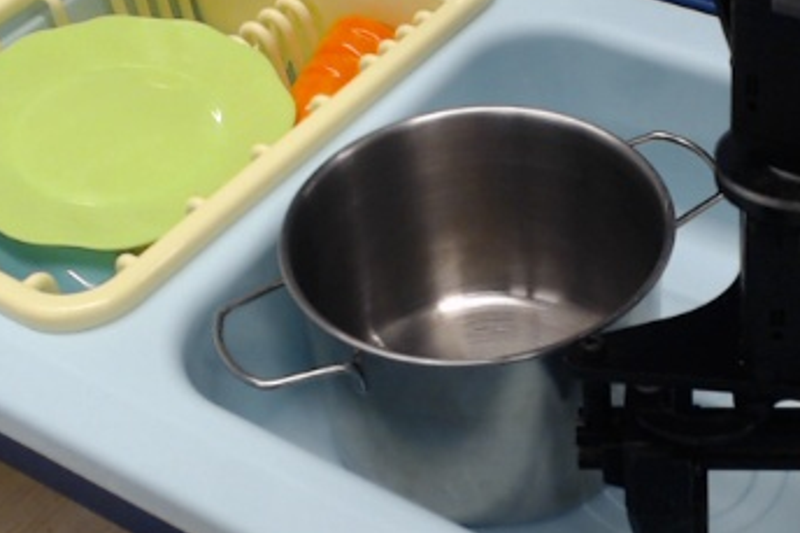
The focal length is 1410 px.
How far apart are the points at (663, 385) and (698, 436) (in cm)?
1.8
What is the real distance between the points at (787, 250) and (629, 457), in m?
0.057
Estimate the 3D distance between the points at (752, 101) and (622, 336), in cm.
6.4
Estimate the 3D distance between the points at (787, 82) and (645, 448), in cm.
8.3
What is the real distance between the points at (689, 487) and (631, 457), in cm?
1.4
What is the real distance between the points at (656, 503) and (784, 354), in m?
0.044
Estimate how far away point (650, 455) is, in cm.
29.1
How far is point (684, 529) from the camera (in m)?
0.301
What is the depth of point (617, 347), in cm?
29.5
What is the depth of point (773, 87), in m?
0.251
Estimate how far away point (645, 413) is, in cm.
29.5
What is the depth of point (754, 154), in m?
0.261
